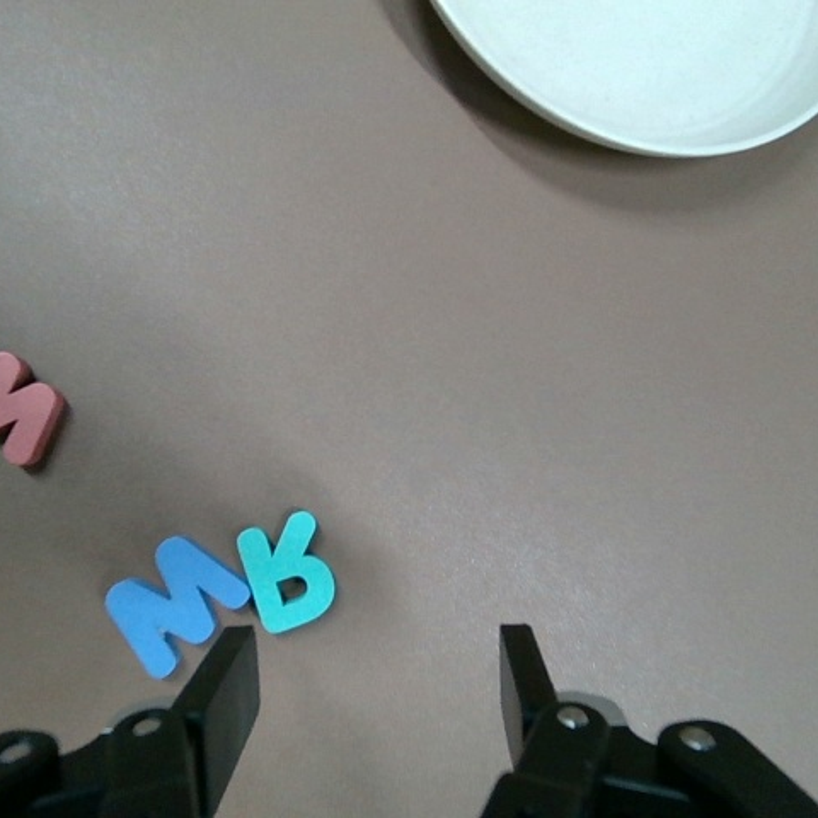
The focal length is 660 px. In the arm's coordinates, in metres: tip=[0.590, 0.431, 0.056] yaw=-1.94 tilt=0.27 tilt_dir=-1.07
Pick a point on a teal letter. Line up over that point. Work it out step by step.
Teal letter: at (288, 573)
Where the gripper would land: (356, 605)
Error right in the picture: about -0.022 m
Error up in the picture: about 0.013 m
Picture right, in the arm's axes = (cos(yaw), sin(yaw)) = (cos(-1.94), sin(-1.94)) = (-0.361, -0.933)
Picture up, in the arm's axes = (-sin(yaw), cos(yaw)) = (0.933, -0.361)
Move = error right * picture right + error up * picture up = -0.022 * (-0.361, -0.933) + 0.013 * (0.933, -0.361) = (0.020, 0.016) m
New position = tip + move = (0.590, 0.431) + (0.020, 0.016) = (0.610, 0.447) m
Distance to move = sqrt(0.020^2 + 0.016^2) = 0.026 m
Lined up already (within 0.02 m)? 0.026 >= 0.02, so no
